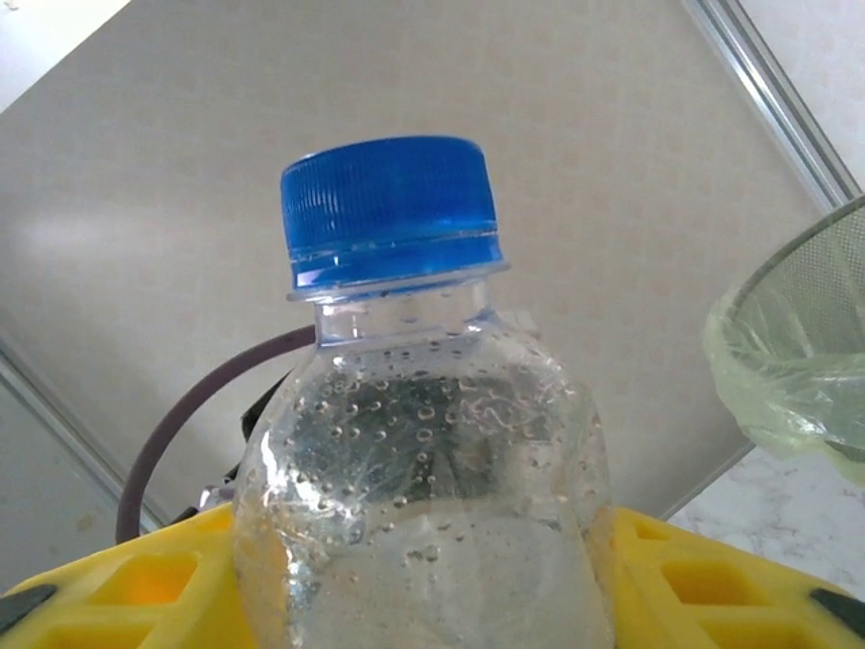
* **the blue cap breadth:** 0.021 m
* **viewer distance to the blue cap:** 0.079 m
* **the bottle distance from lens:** 0.063 m
